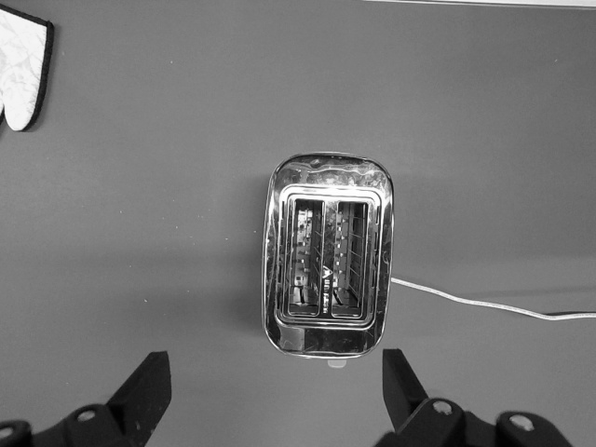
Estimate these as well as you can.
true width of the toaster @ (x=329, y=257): 6.1 in
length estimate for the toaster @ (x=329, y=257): 9.6 in
